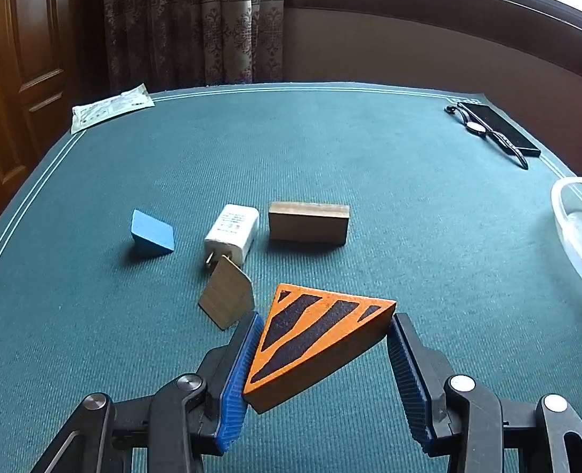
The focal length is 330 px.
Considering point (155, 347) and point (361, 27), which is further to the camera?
point (361, 27)

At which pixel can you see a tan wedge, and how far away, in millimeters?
(227, 299), 198 millimeters

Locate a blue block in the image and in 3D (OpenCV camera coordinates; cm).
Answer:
(152, 232), at (-10.8, -0.3, 24.1)

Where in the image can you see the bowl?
(568, 214)

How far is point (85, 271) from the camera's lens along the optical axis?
0.228 metres

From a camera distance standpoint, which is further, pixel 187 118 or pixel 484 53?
pixel 484 53

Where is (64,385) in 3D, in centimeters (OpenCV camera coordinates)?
(-14.9, 9.5, 15.9)

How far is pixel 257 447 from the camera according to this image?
0.145 meters

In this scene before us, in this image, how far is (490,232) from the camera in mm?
262

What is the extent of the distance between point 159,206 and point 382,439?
258 millimetres

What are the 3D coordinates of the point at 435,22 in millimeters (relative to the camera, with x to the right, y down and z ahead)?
(331, -515, 605)

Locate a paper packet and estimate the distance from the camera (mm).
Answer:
[112,112], 446 mm

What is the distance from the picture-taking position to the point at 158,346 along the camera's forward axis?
0.187m

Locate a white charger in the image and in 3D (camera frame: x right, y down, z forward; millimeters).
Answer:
[232, 232], at (-42, -3, 231)

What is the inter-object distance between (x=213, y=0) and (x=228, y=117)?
0.584m

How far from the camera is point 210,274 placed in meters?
0.230

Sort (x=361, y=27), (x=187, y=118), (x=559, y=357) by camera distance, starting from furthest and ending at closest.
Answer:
(x=361, y=27) > (x=187, y=118) > (x=559, y=357)

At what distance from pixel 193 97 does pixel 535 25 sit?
74.6 centimetres

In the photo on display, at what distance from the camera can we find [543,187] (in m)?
0.322

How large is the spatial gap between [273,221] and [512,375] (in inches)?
7.97

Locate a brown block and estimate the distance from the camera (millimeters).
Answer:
[308,222], 241 millimeters

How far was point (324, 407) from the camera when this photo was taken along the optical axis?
162 millimetres

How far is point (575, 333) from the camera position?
0.177 m
